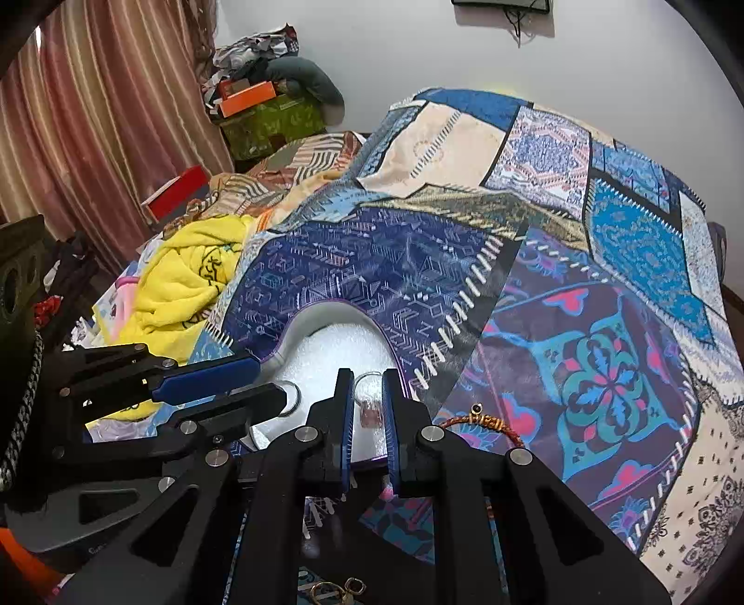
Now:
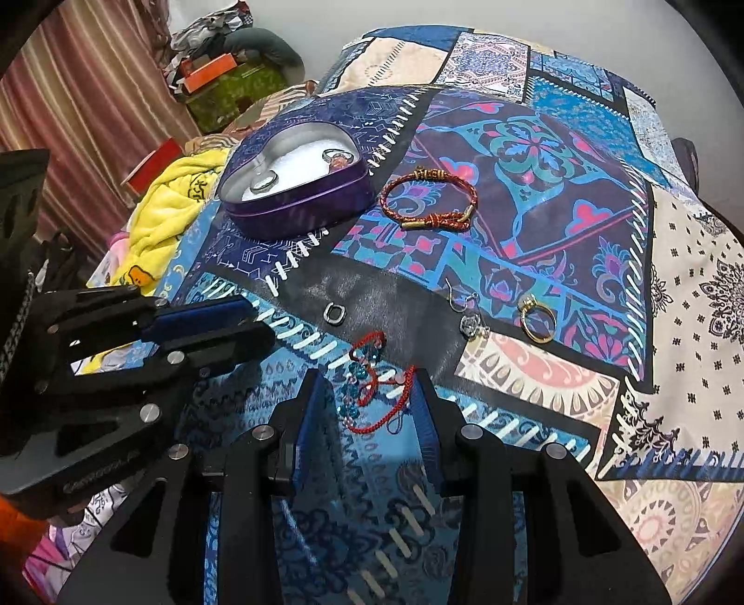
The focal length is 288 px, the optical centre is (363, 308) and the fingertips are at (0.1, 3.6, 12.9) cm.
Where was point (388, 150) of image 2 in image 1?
[443, 358]
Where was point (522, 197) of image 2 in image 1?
[574, 458]
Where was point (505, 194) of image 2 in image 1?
[558, 458]
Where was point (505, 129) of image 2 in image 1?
[586, 353]
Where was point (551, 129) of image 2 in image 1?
[630, 335]
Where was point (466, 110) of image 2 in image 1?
[547, 307]
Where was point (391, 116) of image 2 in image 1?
[453, 290]
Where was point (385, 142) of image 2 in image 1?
[440, 341]
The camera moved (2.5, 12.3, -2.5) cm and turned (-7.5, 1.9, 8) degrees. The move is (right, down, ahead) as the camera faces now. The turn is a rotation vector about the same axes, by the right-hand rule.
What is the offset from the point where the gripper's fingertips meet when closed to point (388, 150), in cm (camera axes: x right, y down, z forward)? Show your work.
Match in image 1: (443, 358)
Lens distortion: too large to triangulate
Depth by eye ≈ 19.6 cm
Right of the camera ≈ 2.0 cm
Down from the camera ≈ -12.0 cm
Offset = (right, down, depth) - fingertips = (2.0, -12.0, 19.6) - (0.1, 3.6, 12.9) = (1.9, -15.6, 6.7) cm
Is that point where the fingertips would close? no
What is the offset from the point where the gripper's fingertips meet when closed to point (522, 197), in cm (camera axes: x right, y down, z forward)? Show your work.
Match in image 1: (574, 458)
Lens distortion: too large to triangulate
Depth by eye ≈ 15.0 cm
Right of the camera ≈ 10.0 cm
Down from the camera ≈ -6.9 cm
Offset = (right, down, depth) - fingertips = (10.0, -6.9, 15.0) - (0.1, 3.6, 12.9) = (9.9, -10.5, 2.1) cm
Is that point where the fingertips would close? no
